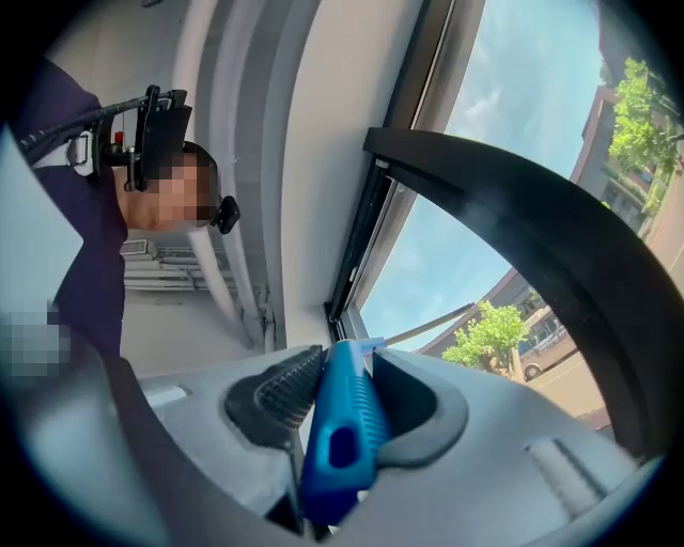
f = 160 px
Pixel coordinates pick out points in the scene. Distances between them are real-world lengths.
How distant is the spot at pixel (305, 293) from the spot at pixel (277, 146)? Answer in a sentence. From the spot at pixel (277, 146) to the spot at pixel (305, 293) it is 65.6 cm.
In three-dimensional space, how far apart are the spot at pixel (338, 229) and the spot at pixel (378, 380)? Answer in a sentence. The distance separating the spot at pixel (338, 229) and the spot at pixel (378, 380) is roughly 58.2 cm.
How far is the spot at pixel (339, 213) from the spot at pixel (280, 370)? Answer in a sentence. The distance of the spot at pixel (339, 213) from the spot at pixel (280, 370) is about 56.8 cm.
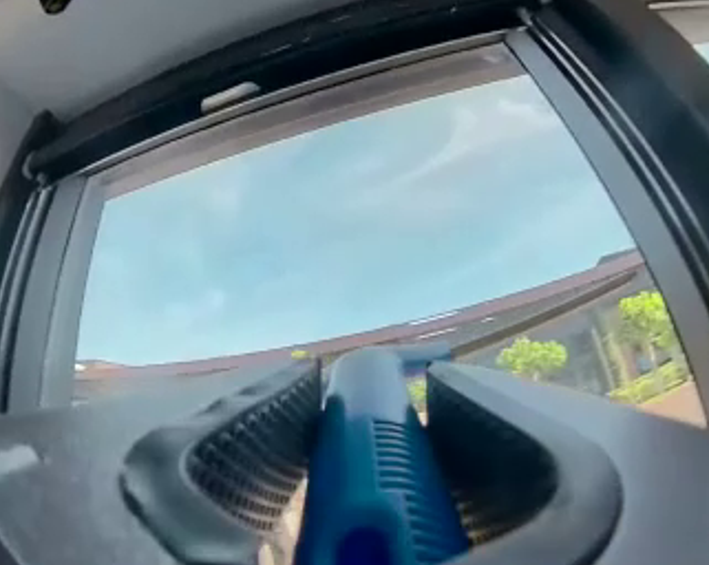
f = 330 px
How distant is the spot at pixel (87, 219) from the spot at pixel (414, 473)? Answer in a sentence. From the spot at pixel (414, 473) to the spot at pixel (87, 219) it is 67.5 cm.
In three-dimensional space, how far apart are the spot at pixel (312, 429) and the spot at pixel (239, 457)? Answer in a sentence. The distance separating the spot at pixel (312, 429) and the spot at pixel (239, 457) is roughly 3.6 cm.
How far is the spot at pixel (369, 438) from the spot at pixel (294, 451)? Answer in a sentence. The distance of the spot at pixel (369, 438) from the spot at pixel (294, 451) is about 2.2 cm.
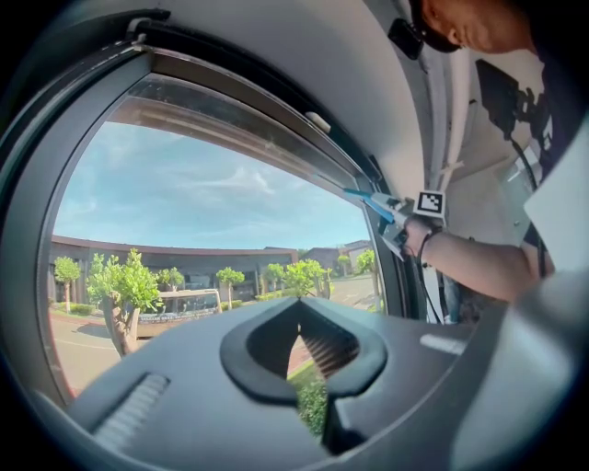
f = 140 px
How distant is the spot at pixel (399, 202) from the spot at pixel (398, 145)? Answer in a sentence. From the spot at pixel (398, 145) to the spot at pixel (399, 202) it is 43.2 cm.
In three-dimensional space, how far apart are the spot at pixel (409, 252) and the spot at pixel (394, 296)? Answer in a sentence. The distance separating the spot at pixel (409, 252) and the spot at pixel (394, 296) is roughly 31.7 cm.
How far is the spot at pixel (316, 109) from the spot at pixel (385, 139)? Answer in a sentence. The distance of the spot at pixel (316, 109) from the spot at pixel (385, 139) is about 40.7 cm.
